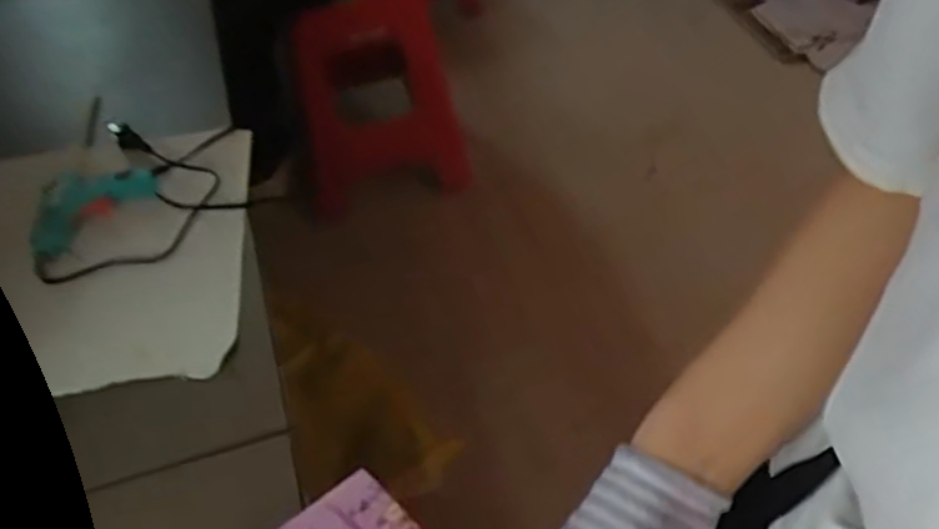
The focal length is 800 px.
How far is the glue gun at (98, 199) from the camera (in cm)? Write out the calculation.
Opposite edges: (31, 253), (153, 174)
True span ≈ 13.9 cm
Span in the image = √((153 - 31)² + (253 - 174)²) = 145 px
Depth = focal length · true span / span in the image = 800 · 13.9 / 145 = 76.7 cm
